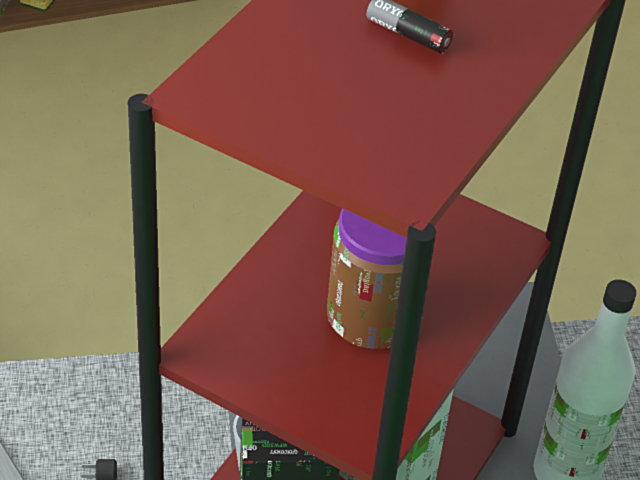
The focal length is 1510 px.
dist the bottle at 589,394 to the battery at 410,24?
0.52 meters or so.
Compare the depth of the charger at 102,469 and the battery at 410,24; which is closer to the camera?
Looks like the battery.
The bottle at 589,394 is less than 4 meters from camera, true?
yes
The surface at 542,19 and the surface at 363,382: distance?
Approximately 0.36 meters.
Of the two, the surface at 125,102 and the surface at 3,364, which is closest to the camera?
It looks like the surface at 3,364 is nearer.
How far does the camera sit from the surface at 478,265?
That's 1.47 meters.
